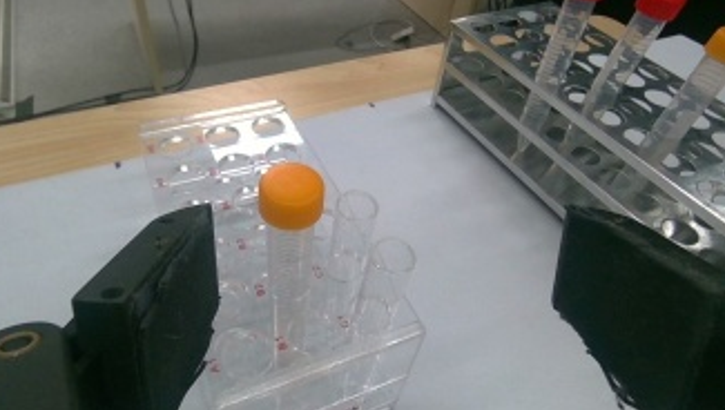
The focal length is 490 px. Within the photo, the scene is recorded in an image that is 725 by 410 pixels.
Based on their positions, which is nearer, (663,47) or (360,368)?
(360,368)

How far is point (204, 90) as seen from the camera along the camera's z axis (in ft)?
1.418

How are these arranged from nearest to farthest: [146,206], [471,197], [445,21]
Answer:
[146,206]
[471,197]
[445,21]

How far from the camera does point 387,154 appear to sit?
0.360 m

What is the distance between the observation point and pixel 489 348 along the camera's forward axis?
0.256m

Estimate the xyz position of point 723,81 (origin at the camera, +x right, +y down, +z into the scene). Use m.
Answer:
(0.184, -0.063, 0.259)

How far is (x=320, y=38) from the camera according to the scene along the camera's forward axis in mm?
1951

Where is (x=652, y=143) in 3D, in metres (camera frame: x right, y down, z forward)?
(0.160, -0.034, 0.277)

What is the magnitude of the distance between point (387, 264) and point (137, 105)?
0.334m

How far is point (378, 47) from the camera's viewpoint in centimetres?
194.6

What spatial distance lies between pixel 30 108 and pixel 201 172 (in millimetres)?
1578

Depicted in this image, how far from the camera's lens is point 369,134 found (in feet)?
1.231

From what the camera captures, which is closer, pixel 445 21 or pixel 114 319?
pixel 114 319

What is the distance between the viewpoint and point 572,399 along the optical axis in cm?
24.1

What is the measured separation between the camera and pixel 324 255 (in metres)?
0.197

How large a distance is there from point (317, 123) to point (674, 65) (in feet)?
1.257

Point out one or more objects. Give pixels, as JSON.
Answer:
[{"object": "clear plastic rack", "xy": [308, 399]}]
